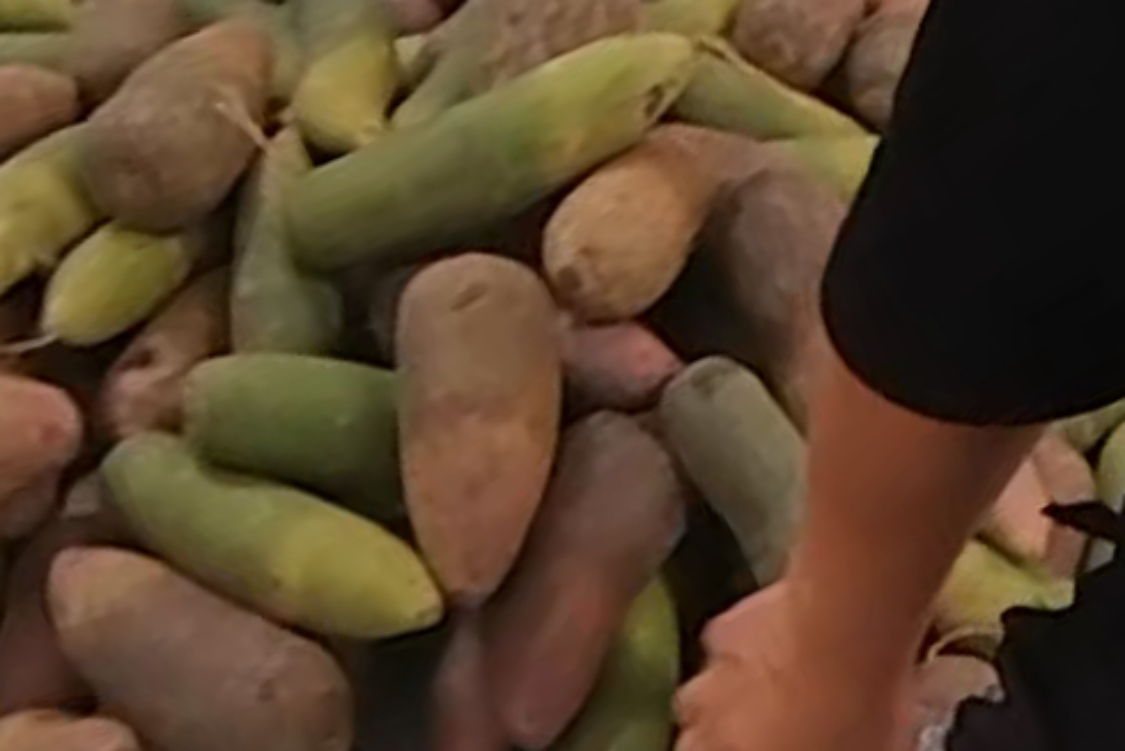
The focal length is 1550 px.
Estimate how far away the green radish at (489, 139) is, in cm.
75.6
